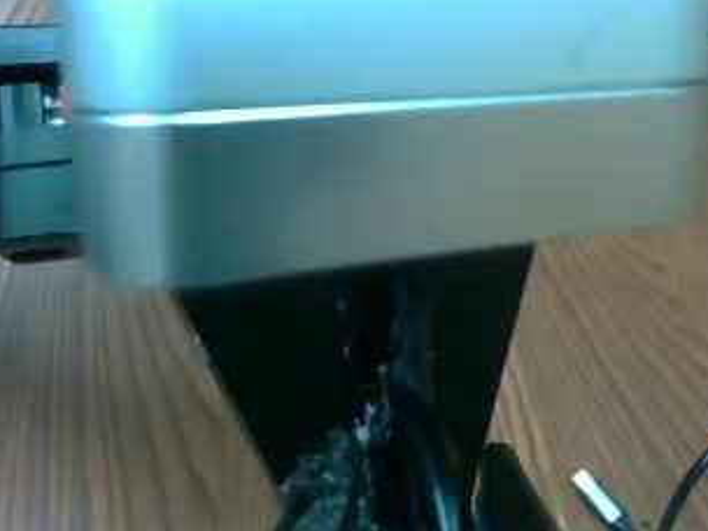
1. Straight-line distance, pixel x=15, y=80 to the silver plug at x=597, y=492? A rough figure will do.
about 35 cm
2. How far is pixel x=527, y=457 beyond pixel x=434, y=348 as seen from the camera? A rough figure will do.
about 28 cm
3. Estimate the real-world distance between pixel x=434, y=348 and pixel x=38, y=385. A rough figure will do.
about 35 cm
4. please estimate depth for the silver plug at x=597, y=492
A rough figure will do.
about 37 cm
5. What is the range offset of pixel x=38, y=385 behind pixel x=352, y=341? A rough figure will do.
about 31 cm
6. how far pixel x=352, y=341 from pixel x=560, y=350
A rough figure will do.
about 35 cm
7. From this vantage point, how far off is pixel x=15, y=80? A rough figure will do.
about 10 cm
